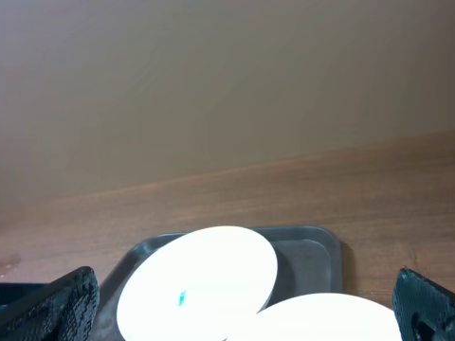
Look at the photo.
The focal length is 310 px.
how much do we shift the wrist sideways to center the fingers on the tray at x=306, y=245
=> Right 73 millimeters.
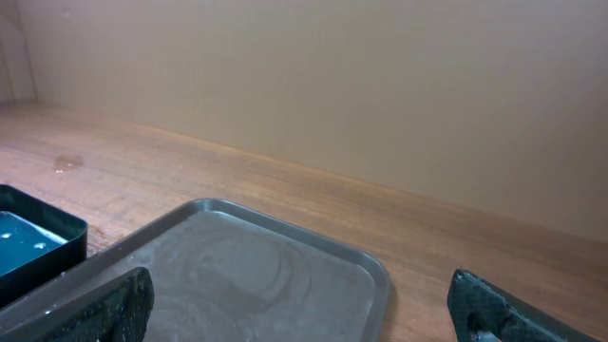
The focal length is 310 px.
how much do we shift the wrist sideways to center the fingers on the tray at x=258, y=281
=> Left 49 millimeters.
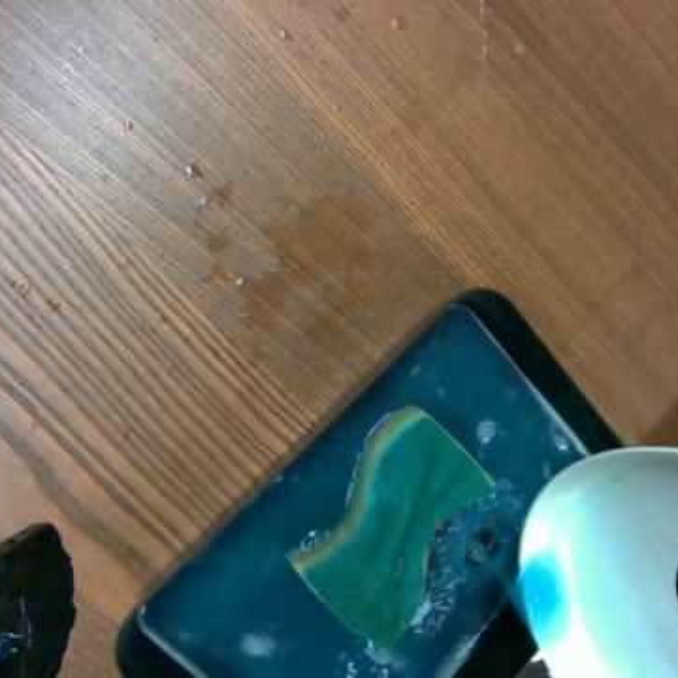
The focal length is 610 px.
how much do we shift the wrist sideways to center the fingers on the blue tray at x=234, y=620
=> Left 78 millimeters.
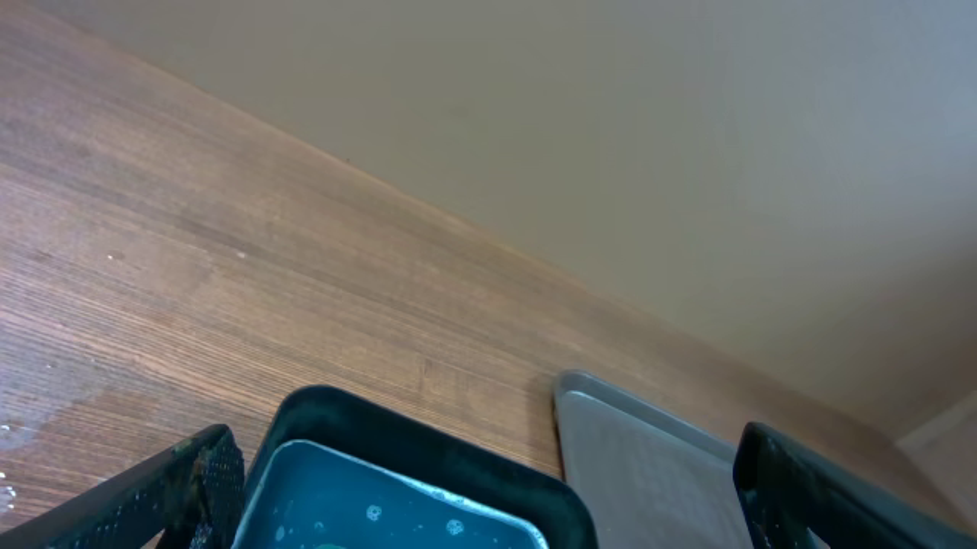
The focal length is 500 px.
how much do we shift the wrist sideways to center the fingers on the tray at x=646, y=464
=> Right 135 millimeters.
